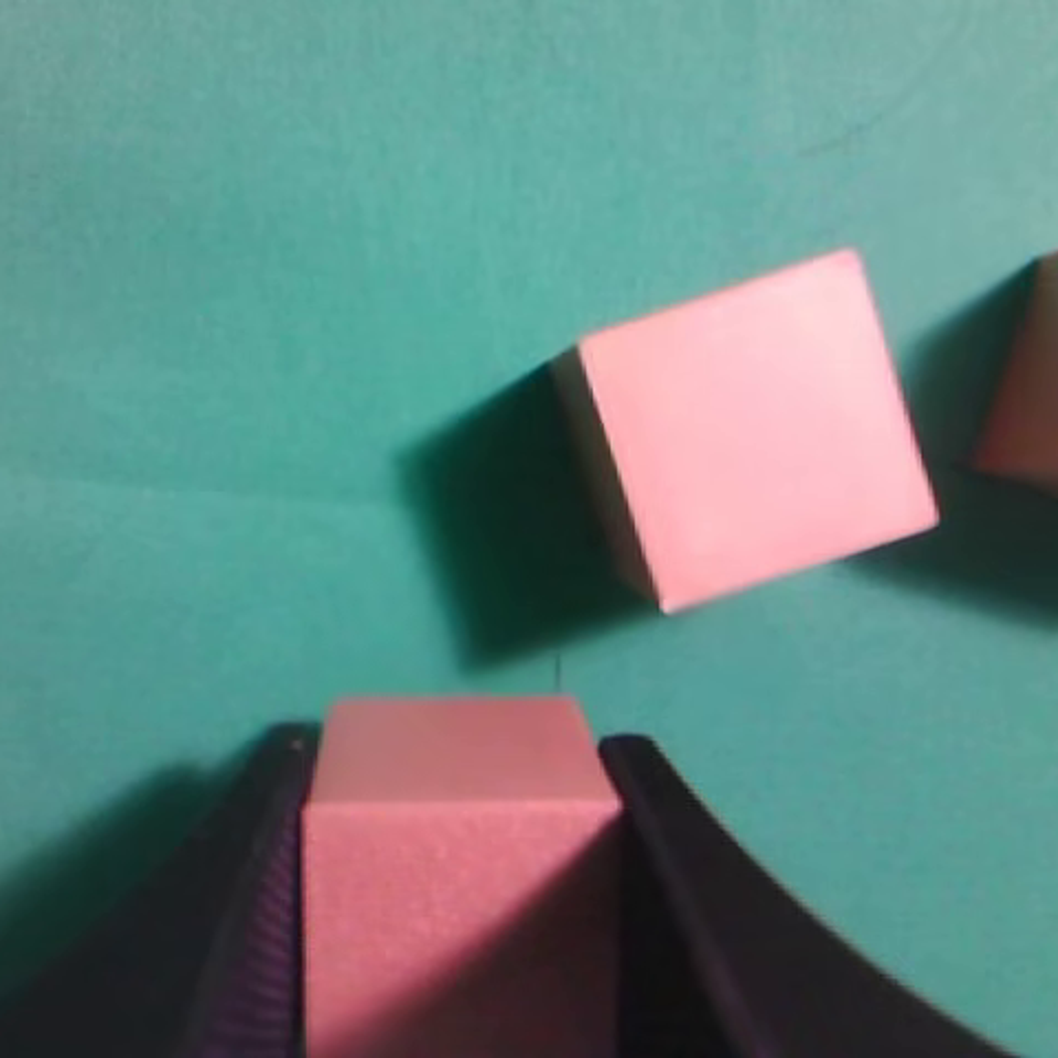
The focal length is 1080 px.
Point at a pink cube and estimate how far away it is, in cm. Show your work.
Position in the image: (743, 430)
Endpoints: (701, 298), (789, 573)
Span in pixels = sqrt((789 - 701)^2 + (573 - 298)^2) = 289 px
True span ≈ 3.0 cm
Depth = focal length * true span / span in pixels = 1080 * 3.0 / 289 = 11.2 cm
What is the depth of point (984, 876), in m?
0.147
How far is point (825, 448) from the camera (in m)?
0.113
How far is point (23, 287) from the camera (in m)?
0.141
